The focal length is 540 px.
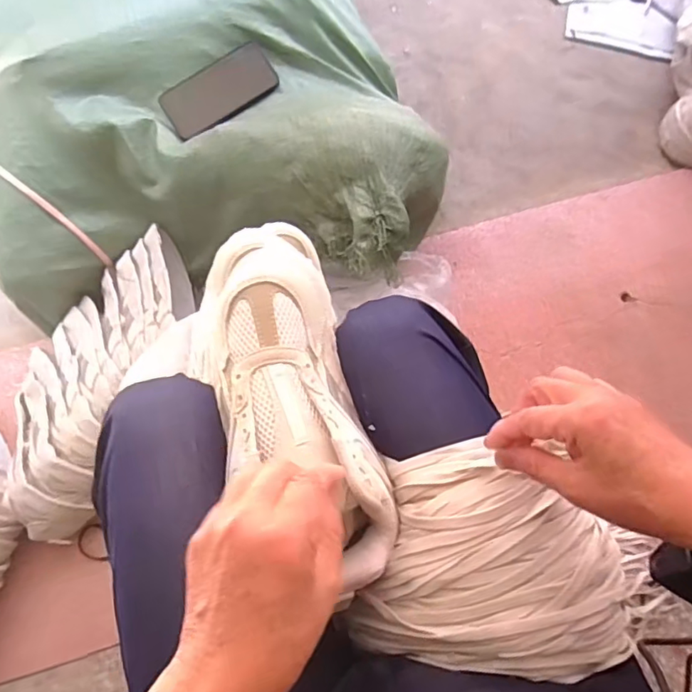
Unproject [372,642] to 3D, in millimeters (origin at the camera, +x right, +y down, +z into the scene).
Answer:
(19, 211, 385)

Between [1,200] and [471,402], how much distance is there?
70.3 cm

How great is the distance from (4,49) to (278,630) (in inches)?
34.83

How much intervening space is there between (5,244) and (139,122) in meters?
0.251

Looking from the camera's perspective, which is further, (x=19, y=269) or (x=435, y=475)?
(x=19, y=269)

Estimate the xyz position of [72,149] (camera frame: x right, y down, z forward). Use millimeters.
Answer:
(-379, -272, 750)

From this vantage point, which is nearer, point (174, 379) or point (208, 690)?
point (208, 690)

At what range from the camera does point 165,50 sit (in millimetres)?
765

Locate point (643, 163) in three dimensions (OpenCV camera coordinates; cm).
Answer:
(60.9, -37.4, 110.7)

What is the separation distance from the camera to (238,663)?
0.745 ft

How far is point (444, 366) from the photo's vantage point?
40.4 cm

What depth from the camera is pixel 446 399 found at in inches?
15.75

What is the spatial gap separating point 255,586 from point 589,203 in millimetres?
1049

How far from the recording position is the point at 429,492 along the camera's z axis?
0.364 metres

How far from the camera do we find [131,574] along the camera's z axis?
1.184 feet

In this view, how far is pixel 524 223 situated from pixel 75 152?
0.766 metres

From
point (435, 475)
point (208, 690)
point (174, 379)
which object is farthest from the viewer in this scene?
point (174, 379)

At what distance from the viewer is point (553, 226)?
3.351 ft

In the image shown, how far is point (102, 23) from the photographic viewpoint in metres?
0.746

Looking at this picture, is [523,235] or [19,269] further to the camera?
[523,235]

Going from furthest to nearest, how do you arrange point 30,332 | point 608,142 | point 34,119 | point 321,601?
point 608,142
point 30,332
point 34,119
point 321,601

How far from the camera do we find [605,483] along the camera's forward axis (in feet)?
0.917

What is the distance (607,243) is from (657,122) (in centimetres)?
33.3
